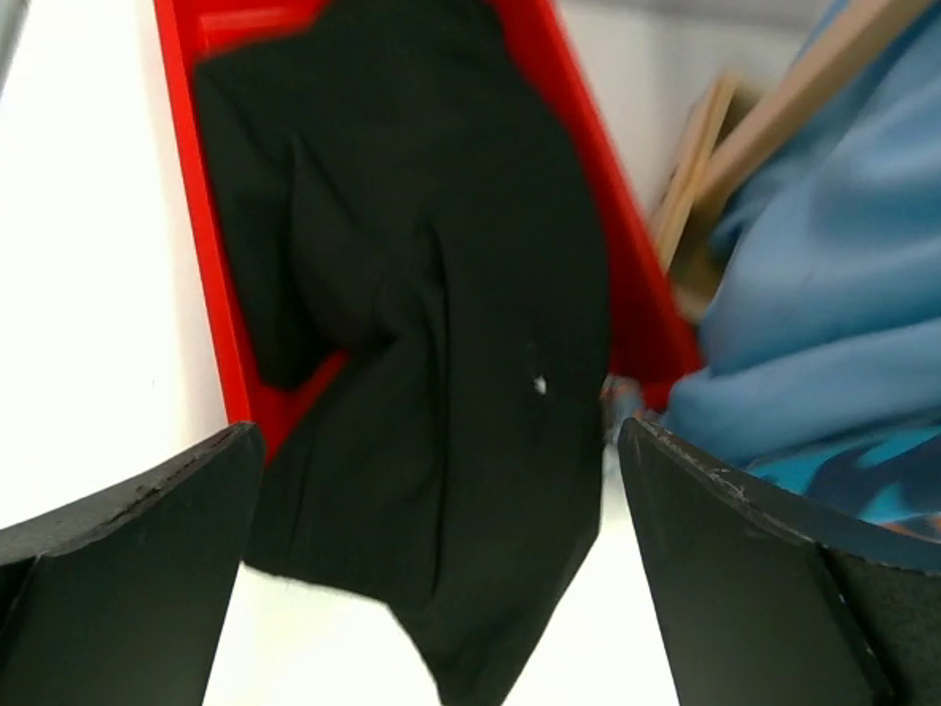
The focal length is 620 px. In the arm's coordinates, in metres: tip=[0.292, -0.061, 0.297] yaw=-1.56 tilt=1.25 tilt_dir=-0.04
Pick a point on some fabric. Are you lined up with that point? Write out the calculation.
Fabric: pixel (411, 225)
Going straight down, the gripper lands at: (392, 530)
Offset right in the image ≈ 0.006 m
Offset up in the image ≈ 0.181 m
Image right, in the arm's axes = (cos(yaw), sin(yaw)) = (cos(-1.56), sin(-1.56)) = (0.011, -1.000)
Image up, in the arm's axes = (-sin(yaw), cos(yaw)) = (1.000, 0.011)
Move = offset right × image right + offset up × image up = 0.006 × (0.011, -1.000) + 0.181 × (1.000, 0.011) = (0.181, -0.004) m
Goal = tip + move = (0.292, -0.061) + (0.181, -0.004) = (0.473, -0.065) m
Length of the move = √(0.181² + (-0.004)²) = 0.181 m
Lined up (within 0.02 m)? 0.181 ≥ 0.02, so no
